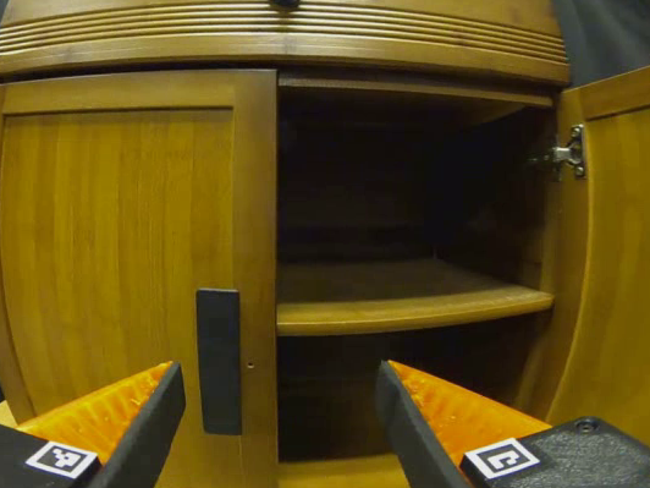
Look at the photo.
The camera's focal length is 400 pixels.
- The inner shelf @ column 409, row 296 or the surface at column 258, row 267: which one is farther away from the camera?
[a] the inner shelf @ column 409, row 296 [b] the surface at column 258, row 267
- [a] the inner shelf @ column 409, row 296
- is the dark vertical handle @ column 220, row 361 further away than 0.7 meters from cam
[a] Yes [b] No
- [b] No
